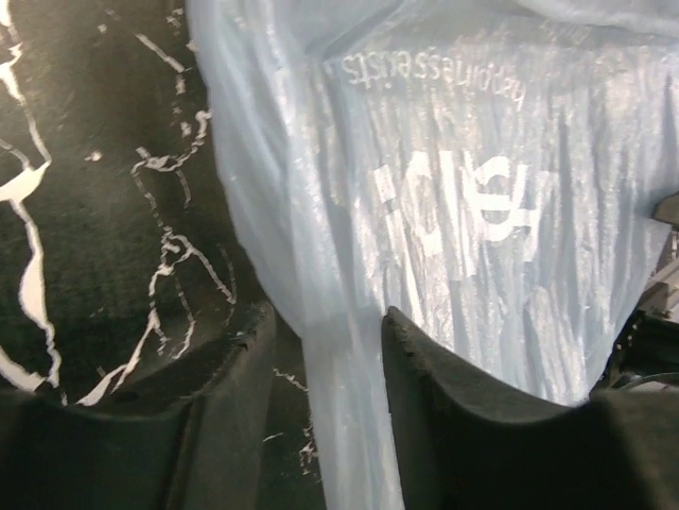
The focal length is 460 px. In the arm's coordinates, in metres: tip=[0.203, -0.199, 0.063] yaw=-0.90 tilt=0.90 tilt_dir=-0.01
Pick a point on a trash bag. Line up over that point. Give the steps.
Trash bag: pixel (455, 135)
Spot straight below the gripper: (314, 309)
Gap right in the image ≈ 0.098 m
Gap up in the image ≈ 0.060 m
Image right, in the arm's axes = (cos(yaw), sin(yaw)) = (cos(-0.90), sin(-0.90)) = (0.622, -0.783)
Image up, in the arm's axes = (-sin(yaw), cos(yaw)) = (0.783, 0.622)
Move = gap right × image right + gap up × image up = 0.098 × (0.622, -0.783) + 0.060 × (0.783, 0.622) = (0.108, -0.039) m
New position = tip + move = (0.203, -0.199) + (0.108, -0.039) = (0.311, -0.238) m
Length of the move = √(0.108² + (-0.039)²) = 0.115 m
Lined up to begin with (within 0.02 m)? 0.115 ≥ 0.02, so no
